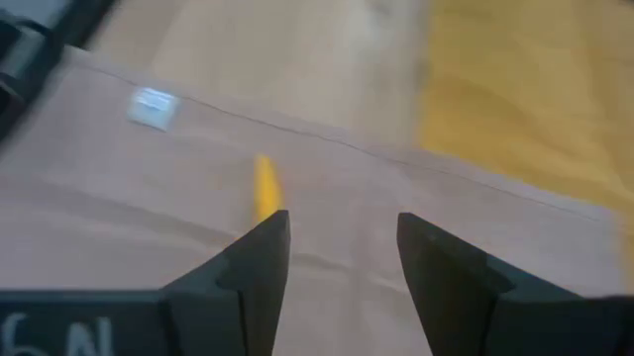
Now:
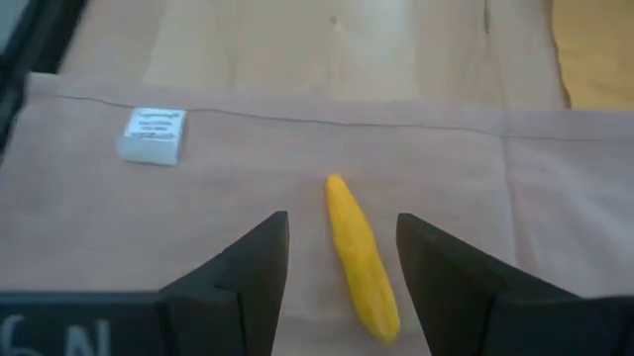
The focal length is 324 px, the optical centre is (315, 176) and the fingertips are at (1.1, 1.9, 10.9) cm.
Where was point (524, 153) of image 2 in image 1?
[385, 170]
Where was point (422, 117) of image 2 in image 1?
[327, 133]
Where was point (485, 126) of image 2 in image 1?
[364, 146]
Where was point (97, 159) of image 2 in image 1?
[111, 117]
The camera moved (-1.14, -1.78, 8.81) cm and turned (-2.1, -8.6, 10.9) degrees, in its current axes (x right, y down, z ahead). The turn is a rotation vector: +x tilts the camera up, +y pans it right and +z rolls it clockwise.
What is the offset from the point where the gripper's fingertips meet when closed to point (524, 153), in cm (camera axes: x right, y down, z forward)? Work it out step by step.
In image 1: (385, 170)
Lens distortion: small
Corrected for the turn = (385, 170) rotated by (2.1, 8.6, -10.9) degrees = (434, 139)
Parallax in x = 434 - 524 = -90 px
Pixels from centre = 434 - 315 = 119 px
Depth = (focal length * move right - pixels from centre * move ahead) / parallax = (324 * (-1.14) - 119 * 8.81) / (-90) = (-369.36 - 1048.39) / (-90) = -1417.75 / (-90) = 15.8 cm
Right of the camera = (x - centre x) * depth / focal length = (524 - 315) * 15.8 / 324 = 10.2 cm
Down from the camera = (y - centre y) * depth / focal length = (153 - 176) * 15.8 / 324 = -1.1 cm
From the fingertips = (right, down, depth) - fingertips = (10.2, -1.1, 15.8) - (1.1, 1.9, 10.9) = (9.1, -3.0, 4.9) cm
Between the fingers? no
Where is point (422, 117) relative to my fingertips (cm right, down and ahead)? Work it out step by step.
In image 1: (327, 133)
Lens distortion: small
Corrected for the turn = (327, 133) rotated by (2.1, 8.6, -10.9) degrees = (367, 114)
Parallax in x = 367 - 422 = -55 px
Pixels from centre = 367 - 315 = 52 px
Depth = (focal length * move right - pixels from centre * move ahead) / parallax = (324 * (-1.14) - 52 * 8.81) / (-55) = (-369.36 - 458.12) / (-55) = -827.48 / (-55) = 15.0 cm
Right of the camera = (x - centre x) * depth / focal length = (422 - 315) * 15.0 / 324 = 5.0 cm
Down from the camera = (y - centre y) * depth / focal length = (117 - 176) * 15.0 / 324 = -2.7 cm
From the fingertips = (right, down, depth) - fingertips = (5.0, -2.7, 15.0) - (1.1, 1.9, 10.9) = (3.9, -4.6, 4.1) cm
Between the fingers? no
